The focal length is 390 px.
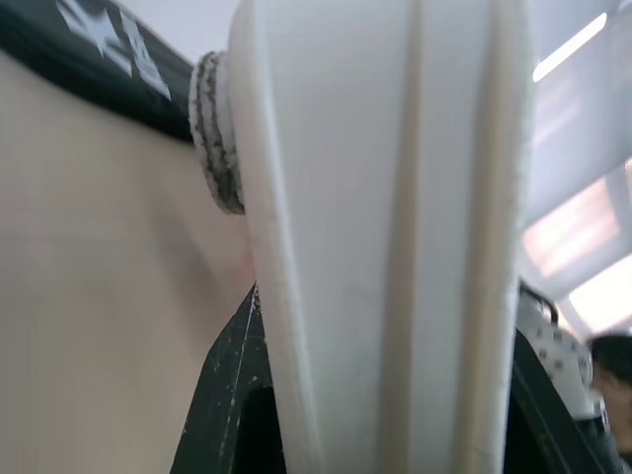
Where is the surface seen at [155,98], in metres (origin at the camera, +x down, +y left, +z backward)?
(-0.156, 0.179, -0.430)

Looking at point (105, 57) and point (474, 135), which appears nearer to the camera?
point (474, 135)

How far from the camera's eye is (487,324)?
2.31 inches

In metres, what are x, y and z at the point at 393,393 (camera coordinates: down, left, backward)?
(0.025, -0.012, -0.062)

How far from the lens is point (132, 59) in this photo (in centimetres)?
44.9

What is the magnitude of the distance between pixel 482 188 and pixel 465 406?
0.112 feet

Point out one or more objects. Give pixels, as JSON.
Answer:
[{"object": "box", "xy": [385, 247]}]

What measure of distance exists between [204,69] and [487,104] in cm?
4.4

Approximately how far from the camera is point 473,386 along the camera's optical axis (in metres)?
0.060

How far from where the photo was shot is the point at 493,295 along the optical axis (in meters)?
0.058

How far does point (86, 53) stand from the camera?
0.379 meters

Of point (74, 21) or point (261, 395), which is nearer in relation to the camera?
point (261, 395)

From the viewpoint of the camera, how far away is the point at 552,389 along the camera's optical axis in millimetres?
67

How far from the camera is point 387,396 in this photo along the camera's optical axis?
0.203 ft

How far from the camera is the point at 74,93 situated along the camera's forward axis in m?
0.358

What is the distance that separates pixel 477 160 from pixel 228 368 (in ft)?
0.166

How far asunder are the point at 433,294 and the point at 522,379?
2.7 centimetres
